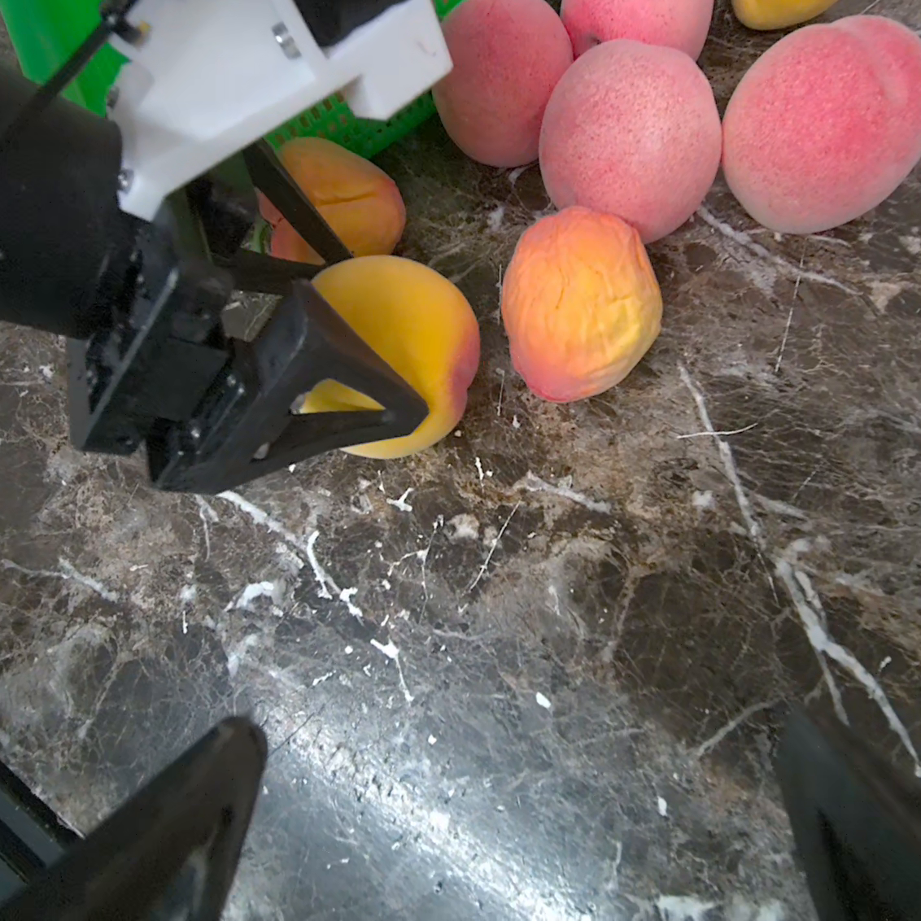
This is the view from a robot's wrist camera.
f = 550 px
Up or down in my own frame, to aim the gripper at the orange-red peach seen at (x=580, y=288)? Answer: The gripper should go up.
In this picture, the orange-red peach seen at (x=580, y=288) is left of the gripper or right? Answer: Right.
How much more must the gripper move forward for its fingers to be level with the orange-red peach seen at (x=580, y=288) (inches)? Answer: The orange-red peach seen at (x=580, y=288): 5.9 in.
